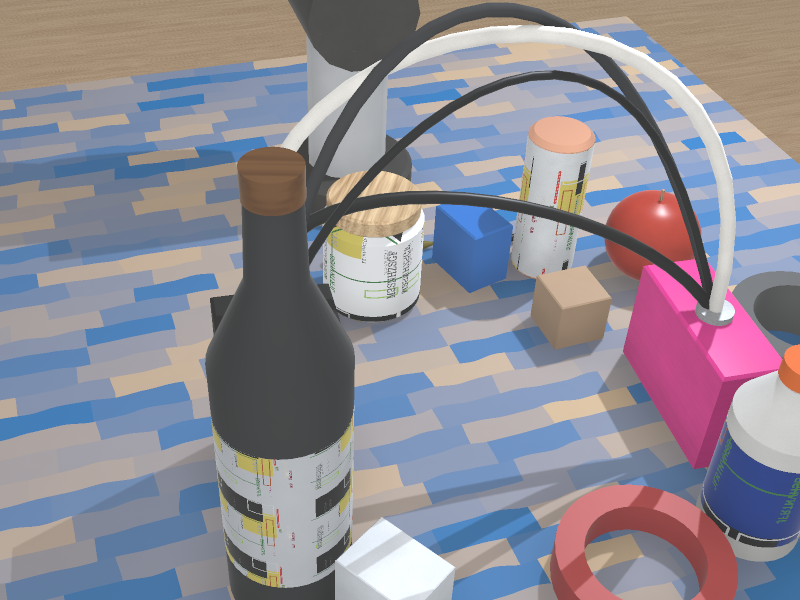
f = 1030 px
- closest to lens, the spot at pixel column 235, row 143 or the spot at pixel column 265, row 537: the spot at pixel column 265, row 537
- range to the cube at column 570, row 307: 79 centimeters
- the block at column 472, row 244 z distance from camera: 83 centimeters
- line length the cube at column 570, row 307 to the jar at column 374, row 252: 16 centimeters
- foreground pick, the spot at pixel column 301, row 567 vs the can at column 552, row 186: the spot at pixel column 301, row 567
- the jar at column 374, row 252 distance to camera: 78 centimeters
